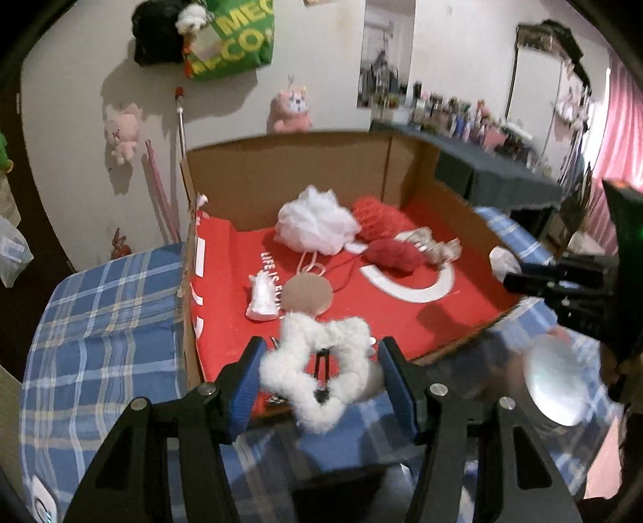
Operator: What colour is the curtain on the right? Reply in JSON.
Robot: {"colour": "pink"}
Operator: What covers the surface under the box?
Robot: It is covered by a blue and white checked cloth.
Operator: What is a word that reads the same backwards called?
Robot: It is called a palindrome.
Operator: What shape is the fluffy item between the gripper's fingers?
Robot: It is a ring with a hole in the middle.
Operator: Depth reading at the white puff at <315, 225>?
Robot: 267 mm from the camera.
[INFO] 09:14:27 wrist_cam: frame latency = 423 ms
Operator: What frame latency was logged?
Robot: The logged frame latency was 423 ms.
